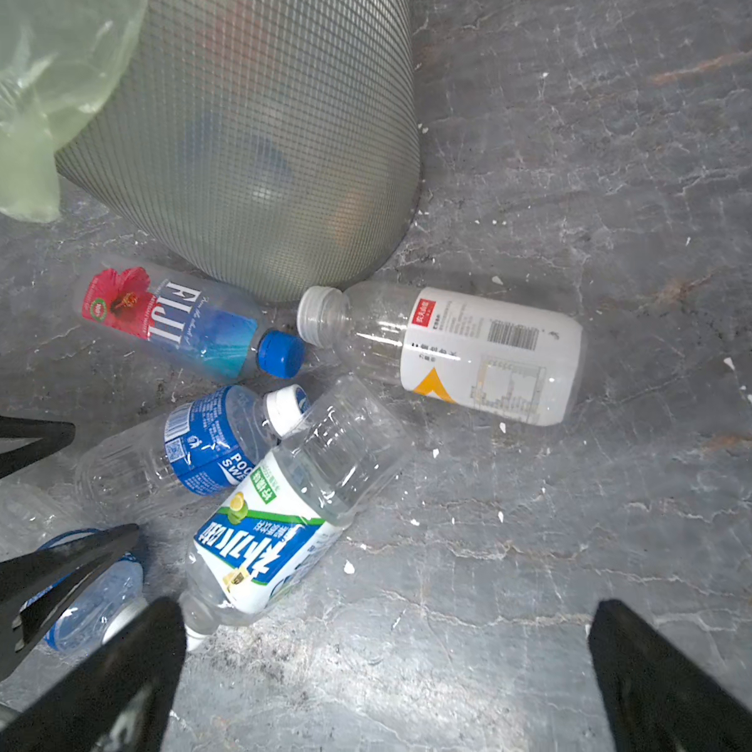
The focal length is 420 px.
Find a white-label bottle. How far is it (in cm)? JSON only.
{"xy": [484, 353], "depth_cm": 24.5}
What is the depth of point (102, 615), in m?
0.280
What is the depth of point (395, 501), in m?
0.304
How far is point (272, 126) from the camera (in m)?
0.185
